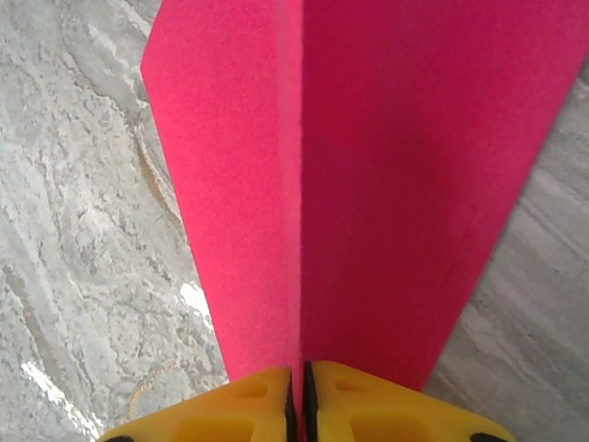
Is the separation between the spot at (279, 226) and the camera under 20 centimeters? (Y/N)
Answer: Y
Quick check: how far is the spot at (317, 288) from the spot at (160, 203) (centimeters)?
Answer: Close to 4.6 centimeters.
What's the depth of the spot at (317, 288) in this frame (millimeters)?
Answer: Depth: 96 millimeters.
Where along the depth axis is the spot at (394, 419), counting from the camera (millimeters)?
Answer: Depth: 71 millimeters.
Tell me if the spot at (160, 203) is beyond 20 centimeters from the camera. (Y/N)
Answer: N
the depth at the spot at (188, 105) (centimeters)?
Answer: The spot at (188, 105) sits about 11.2 centimeters away.
